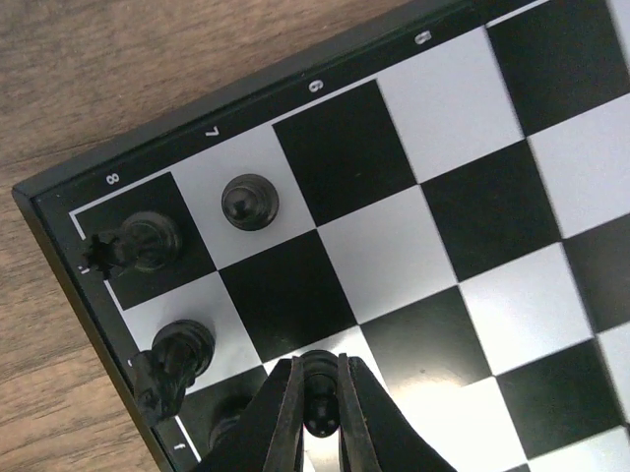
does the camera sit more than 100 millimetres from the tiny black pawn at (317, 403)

no

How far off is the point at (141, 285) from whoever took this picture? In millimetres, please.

roughly 114 millimetres

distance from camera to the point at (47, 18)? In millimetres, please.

roughly 119 millimetres

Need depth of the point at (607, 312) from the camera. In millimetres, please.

roughly 114 millimetres

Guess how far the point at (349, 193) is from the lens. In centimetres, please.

roughly 11.0 centimetres

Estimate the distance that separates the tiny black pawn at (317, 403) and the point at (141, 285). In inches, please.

roughly 2.5 inches

